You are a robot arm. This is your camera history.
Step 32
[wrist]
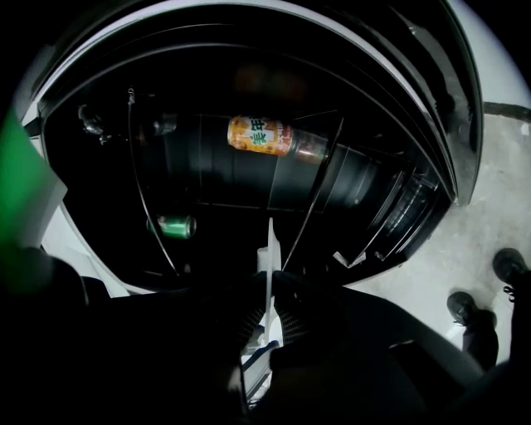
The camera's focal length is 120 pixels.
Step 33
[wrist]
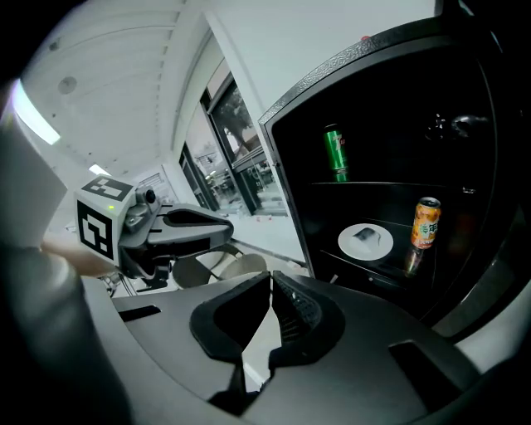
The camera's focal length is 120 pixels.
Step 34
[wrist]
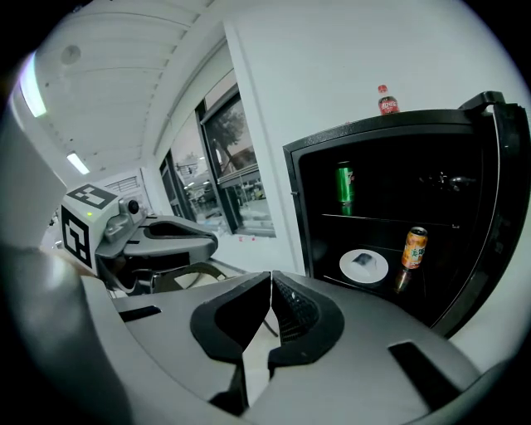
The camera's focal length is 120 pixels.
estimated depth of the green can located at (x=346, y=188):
31.0 centimetres
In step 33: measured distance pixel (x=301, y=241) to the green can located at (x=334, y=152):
25.0 centimetres
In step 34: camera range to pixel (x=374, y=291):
23.4 centimetres
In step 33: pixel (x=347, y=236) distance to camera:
33.4 centimetres
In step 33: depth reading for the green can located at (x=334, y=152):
27.1 centimetres
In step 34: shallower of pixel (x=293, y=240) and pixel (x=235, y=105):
pixel (x=293, y=240)
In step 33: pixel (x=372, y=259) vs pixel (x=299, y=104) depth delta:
8.4 centimetres
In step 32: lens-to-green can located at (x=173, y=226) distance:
24.6 centimetres
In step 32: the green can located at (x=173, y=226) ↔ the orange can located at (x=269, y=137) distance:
27.7 centimetres
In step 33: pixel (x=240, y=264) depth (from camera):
86.4 centimetres
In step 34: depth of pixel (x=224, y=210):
151.9 centimetres
